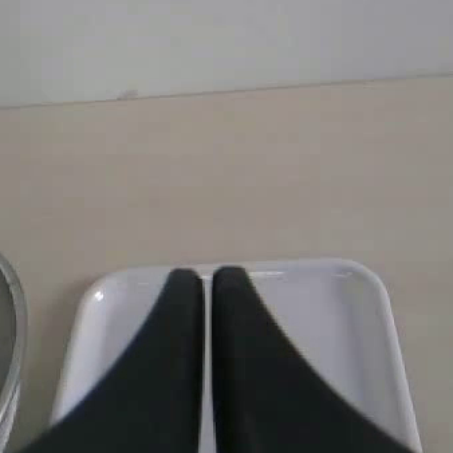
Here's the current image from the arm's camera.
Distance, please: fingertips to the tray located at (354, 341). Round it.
31 centimeters, roughly.
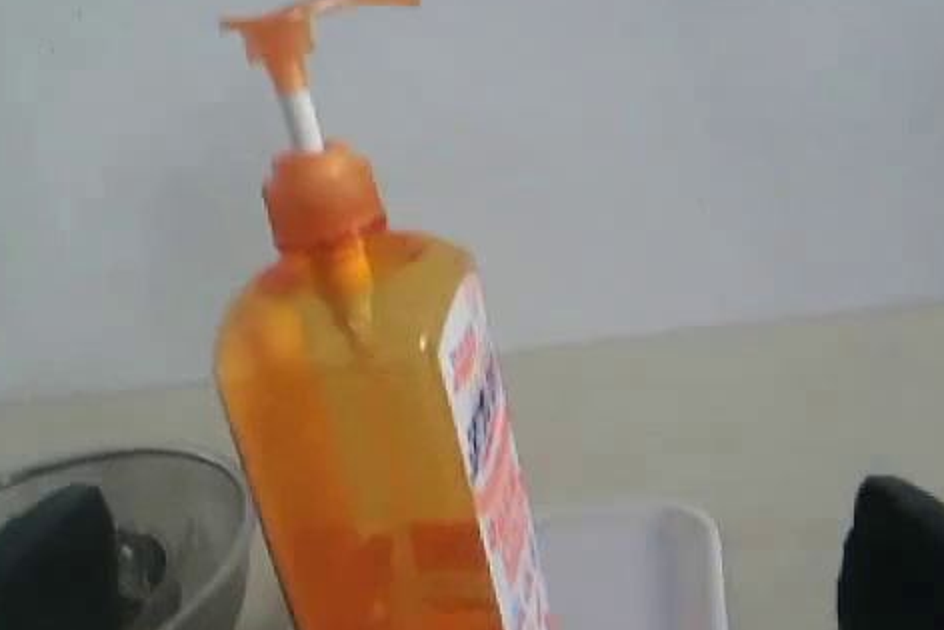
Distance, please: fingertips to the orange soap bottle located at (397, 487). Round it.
20 centimeters, roughly.
